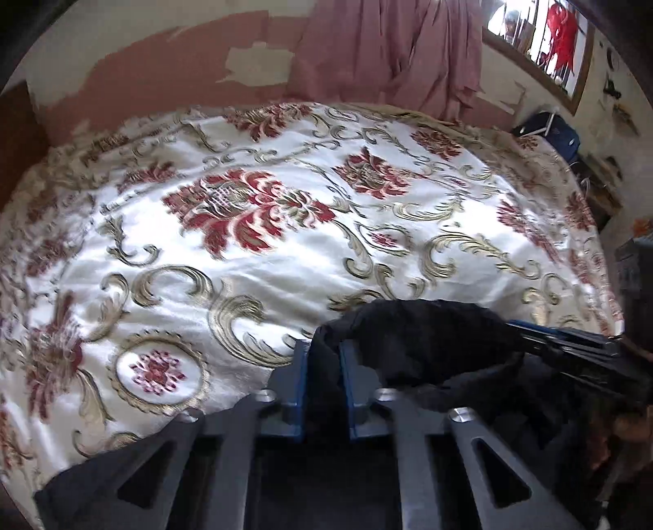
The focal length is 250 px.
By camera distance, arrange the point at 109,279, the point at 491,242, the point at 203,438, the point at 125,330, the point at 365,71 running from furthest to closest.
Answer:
the point at 365,71
the point at 491,242
the point at 109,279
the point at 125,330
the point at 203,438

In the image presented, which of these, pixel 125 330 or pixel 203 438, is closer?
pixel 203 438

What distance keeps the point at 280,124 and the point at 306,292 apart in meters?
0.441

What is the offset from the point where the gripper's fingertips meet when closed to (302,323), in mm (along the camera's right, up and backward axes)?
(-16, 3, -76)

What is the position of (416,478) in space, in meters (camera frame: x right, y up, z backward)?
(0.023, -0.048, -0.045)

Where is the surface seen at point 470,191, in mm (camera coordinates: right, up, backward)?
(298, 188, -421)

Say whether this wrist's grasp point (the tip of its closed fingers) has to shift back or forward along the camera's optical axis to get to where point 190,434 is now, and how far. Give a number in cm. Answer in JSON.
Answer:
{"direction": "back", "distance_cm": 7.1}

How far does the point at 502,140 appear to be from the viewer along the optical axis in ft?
2.244

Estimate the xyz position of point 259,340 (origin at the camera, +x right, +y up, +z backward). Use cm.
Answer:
(-4.8, -4.3, -18.5)

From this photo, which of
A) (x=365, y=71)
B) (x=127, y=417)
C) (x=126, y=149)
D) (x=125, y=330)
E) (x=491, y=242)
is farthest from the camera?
(x=365, y=71)

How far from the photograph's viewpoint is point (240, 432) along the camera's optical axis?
6.3 cm

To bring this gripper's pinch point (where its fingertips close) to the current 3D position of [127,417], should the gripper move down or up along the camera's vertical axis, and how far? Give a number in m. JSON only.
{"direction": "down", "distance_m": 0.059}

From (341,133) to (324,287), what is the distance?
411 millimetres

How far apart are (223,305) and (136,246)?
0.396 ft

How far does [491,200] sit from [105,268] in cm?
56.2

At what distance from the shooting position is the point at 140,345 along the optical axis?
0.152 m

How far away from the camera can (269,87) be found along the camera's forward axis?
62.4cm

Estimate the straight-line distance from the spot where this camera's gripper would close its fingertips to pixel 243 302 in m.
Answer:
0.093

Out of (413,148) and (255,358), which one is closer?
(255,358)

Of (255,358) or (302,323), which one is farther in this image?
(302,323)

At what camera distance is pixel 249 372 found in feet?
0.554

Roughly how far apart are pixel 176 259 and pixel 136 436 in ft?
0.503

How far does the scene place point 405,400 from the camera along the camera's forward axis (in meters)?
0.076

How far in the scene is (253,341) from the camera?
18.3 cm

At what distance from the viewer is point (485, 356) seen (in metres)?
0.156

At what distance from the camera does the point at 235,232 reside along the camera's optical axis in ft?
0.742

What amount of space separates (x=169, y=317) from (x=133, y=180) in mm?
419
